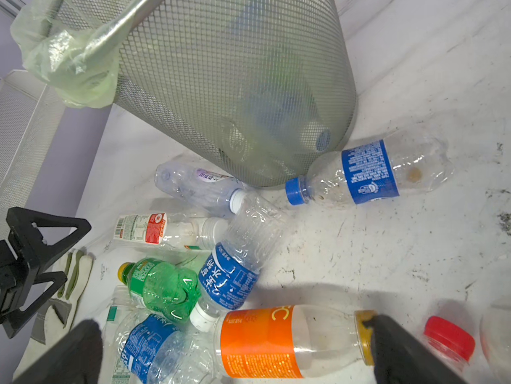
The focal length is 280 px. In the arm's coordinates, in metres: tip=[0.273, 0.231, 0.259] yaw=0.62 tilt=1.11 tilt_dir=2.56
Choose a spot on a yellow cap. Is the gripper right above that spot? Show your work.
Yellow cap: pixel (361, 315)
Going straight down, the gripper lands at: (380, 339)
Error right in the picture: about -0.005 m
Error up in the picture: about 0.017 m
Picture right, in the arm's axes = (cos(yaw), sin(yaw)) = (cos(0.62), sin(0.62)) = (0.814, 0.581)
Picture up, in the arm's axes = (-sin(yaw), cos(yaw)) = (-0.581, 0.814)
Move = error right * picture right + error up * picture up = -0.005 * (0.814, 0.581) + 0.017 * (-0.581, 0.814) = (-0.014, 0.011) m
Goal = tip + move = (0.273, 0.231) + (-0.014, 0.011) = (0.259, 0.242) m
Length of the move = sqrt((-0.014)^2 + 0.011^2) = 0.018 m
Lined up (within 0.02 m)? 0.018 < 0.02, so yes
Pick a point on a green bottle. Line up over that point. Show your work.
Green bottle: pixel (162, 286)
Going straight down, the gripper lands at: (380, 339)
Error right in the picture: about -0.237 m
Error up in the picture: about 0.059 m
Picture right, in the arm's axes = (cos(yaw), sin(yaw)) = (cos(0.62), sin(0.62)) = (0.814, 0.581)
Picture up, in the arm's axes = (-sin(yaw), cos(yaw)) = (-0.581, 0.814)
Move = error right * picture right + error up * picture up = -0.237 * (0.814, 0.581) + 0.059 * (-0.581, 0.814) = (-0.227, -0.090) m
Goal = tip + move = (0.273, 0.231) + (-0.227, -0.090) = (0.046, 0.141) m
Length of the move = sqrt((-0.227)^2 + (-0.090)^2) = 0.244 m
Already lined up (within 0.02 m)? 0.244 >= 0.02, so no
